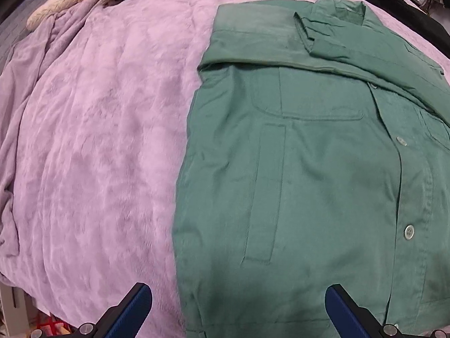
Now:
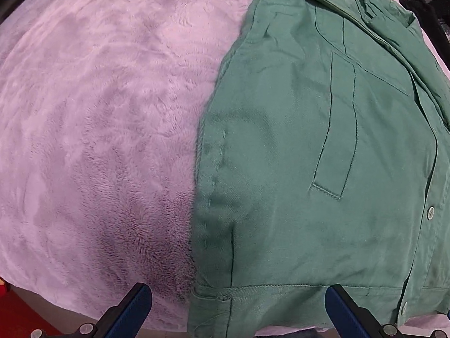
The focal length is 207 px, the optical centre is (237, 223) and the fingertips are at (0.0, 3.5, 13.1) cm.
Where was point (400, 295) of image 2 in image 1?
[381, 320]
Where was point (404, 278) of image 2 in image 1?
[383, 304]
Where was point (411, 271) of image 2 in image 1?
[391, 296]
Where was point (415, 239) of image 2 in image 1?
[389, 267]
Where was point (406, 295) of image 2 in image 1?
[391, 319]
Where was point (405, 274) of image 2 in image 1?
[383, 301]
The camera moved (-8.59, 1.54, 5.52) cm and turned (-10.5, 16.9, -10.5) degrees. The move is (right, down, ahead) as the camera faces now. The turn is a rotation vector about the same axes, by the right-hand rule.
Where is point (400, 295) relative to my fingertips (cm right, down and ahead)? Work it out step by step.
Same point in image 1: (381, 320)
Lens distortion: too large to triangulate
Depth by eye ~ 14.4 cm
Right of the camera ~ 15.7 cm
Down from the camera ~ 7.0 cm
Offset = (right, down, depth) - fingertips = (15.7, 7.0, 14.4) - (0.0, 3.5, 13.1) = (15.7, 3.5, 1.3) cm
Would closing now pinch that exact spot? no
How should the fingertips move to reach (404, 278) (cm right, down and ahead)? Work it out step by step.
Same point in image 1: (383, 304)
Lens distortion: too large to triangulate
Depth by eye ~ 13.9 cm
Right of the camera ~ 15.3 cm
Down from the camera ~ 5.1 cm
Offset = (right, down, depth) - fingertips = (15.3, 5.1, 13.9) - (0.0, 3.5, 13.1) = (15.3, 1.6, 0.8) cm
Would closing now pinch that exact spot? no
